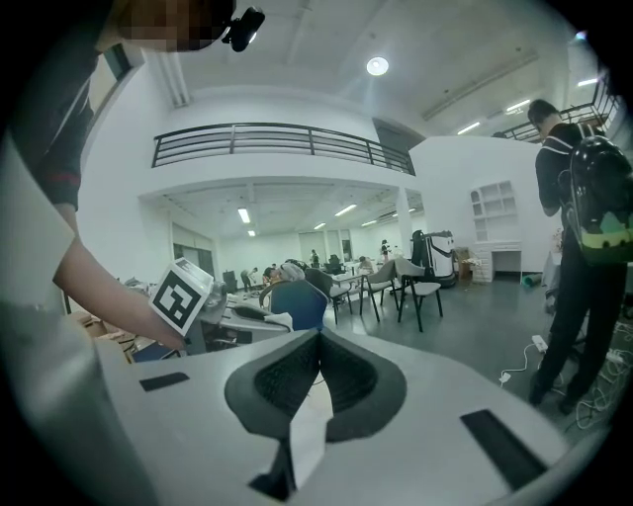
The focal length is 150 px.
> Which sits closer to the camera, the spot at (394, 324) or the railed mezzanine @ (278, 142), in this frame?
The spot at (394, 324)
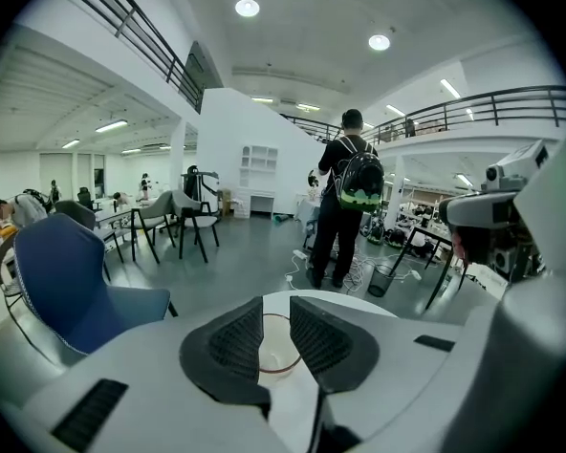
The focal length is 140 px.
> Which sits closer to the camera, the spot at (235, 243) or the spot at (224, 125), in this frame?
The spot at (235, 243)
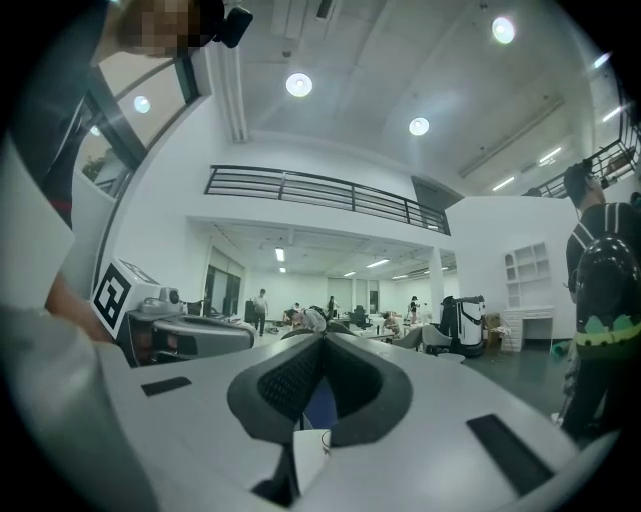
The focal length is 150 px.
> Which sits closer to the camera, the spot at (230, 304) or the spot at (324, 138), in this frame?
The spot at (324, 138)
